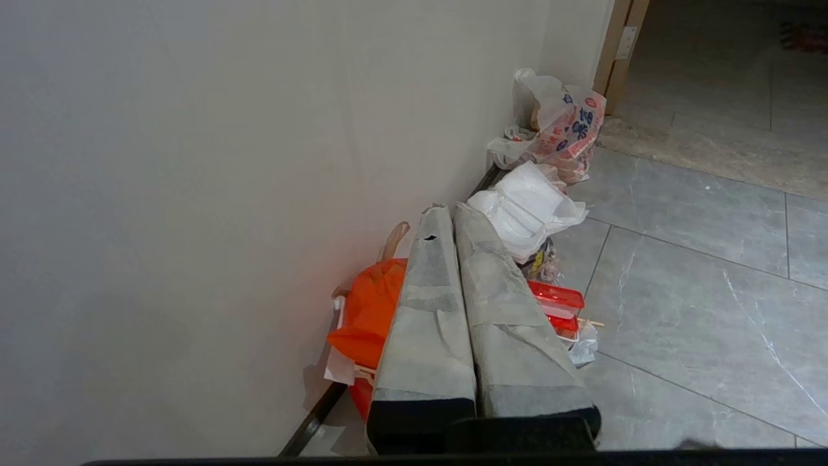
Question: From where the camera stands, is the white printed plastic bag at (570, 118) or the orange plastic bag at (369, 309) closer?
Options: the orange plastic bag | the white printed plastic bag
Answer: the orange plastic bag

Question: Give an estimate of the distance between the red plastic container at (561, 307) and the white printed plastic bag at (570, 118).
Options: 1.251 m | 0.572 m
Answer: 0.572 m

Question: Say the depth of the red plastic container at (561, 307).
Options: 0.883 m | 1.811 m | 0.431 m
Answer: 0.883 m

